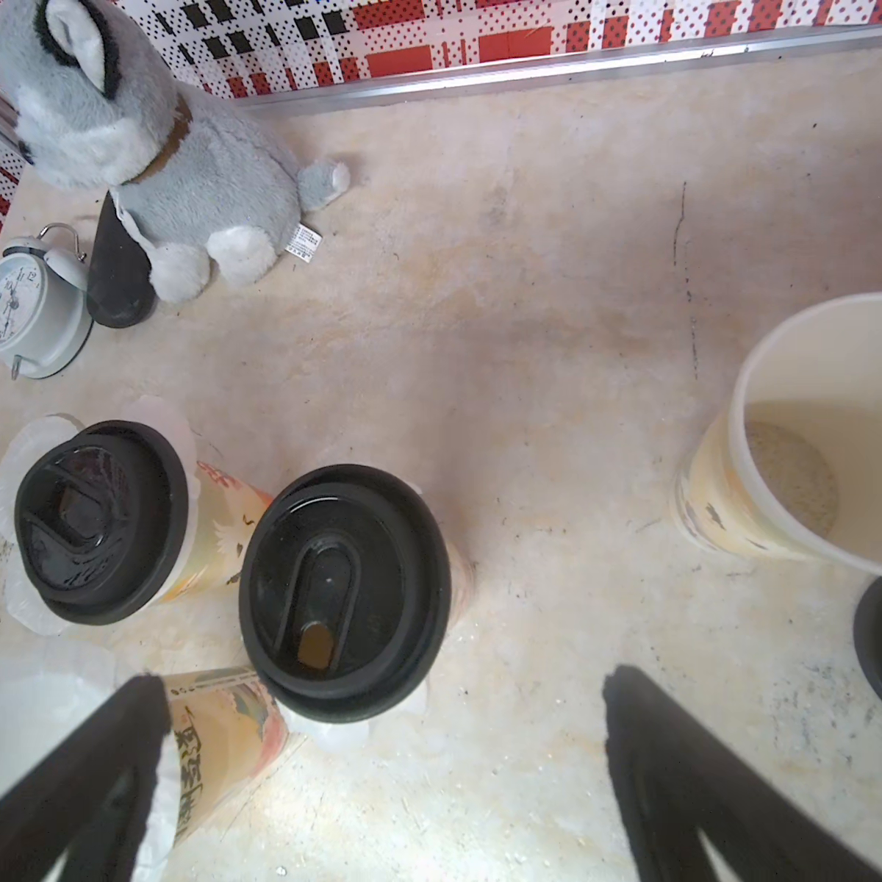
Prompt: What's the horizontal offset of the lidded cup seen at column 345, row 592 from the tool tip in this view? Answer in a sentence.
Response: Lining my fingers up with the lidded cup seen at column 345, row 592 takes a sideways move of 1.3 centimeters left.

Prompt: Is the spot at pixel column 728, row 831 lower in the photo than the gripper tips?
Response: Yes.

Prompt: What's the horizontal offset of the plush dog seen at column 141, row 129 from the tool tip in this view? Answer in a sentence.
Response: Lining my fingers up with the plush dog seen at column 141, row 129 takes a sideways move of 16.7 centimeters left.

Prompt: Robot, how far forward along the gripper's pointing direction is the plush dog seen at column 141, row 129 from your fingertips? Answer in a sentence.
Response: In the gripper's forward direction, the gap from the tips to the plush dog seen at column 141, row 129 measures 32.6 centimeters.

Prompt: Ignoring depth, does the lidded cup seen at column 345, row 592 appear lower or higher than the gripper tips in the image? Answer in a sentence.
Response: The lidded cup seen at column 345, row 592 is higher in the image.

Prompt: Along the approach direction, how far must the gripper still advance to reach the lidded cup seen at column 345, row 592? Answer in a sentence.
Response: The fingertips would draw even with the lidded cup seen at column 345, row 592 after a forward move of 7.6 centimeters.

